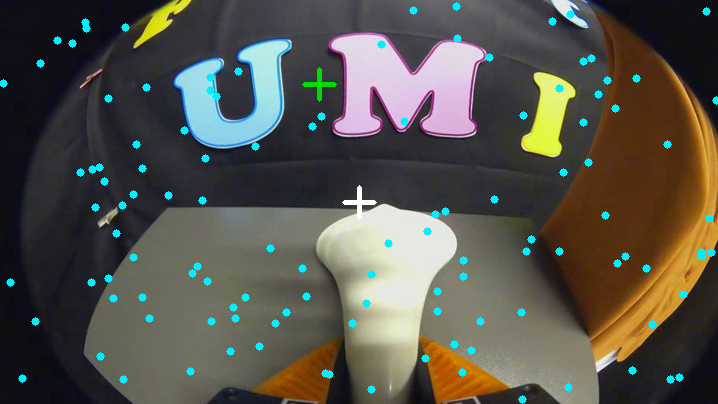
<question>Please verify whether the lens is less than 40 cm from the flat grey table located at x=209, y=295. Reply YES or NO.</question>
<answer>YES</answer>
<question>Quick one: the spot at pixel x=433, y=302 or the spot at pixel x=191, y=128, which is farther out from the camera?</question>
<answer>spot at pixel x=191, y=128</answer>
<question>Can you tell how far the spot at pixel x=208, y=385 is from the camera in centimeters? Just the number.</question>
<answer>10.6</answer>
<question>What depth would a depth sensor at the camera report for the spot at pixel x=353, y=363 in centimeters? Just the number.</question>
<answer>9.9</answer>
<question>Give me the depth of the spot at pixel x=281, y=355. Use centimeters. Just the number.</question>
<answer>13.6</answer>
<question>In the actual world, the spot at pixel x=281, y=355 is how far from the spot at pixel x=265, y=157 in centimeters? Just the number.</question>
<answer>58.3</answer>
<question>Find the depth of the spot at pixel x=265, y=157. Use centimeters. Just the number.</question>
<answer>61.9</answer>
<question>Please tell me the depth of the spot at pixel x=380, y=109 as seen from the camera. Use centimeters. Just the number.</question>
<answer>55.5</answer>
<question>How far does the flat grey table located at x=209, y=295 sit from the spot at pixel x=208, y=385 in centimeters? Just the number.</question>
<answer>9.4</answer>
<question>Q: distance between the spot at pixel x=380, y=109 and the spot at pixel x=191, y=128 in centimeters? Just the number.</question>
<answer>51.2</answer>
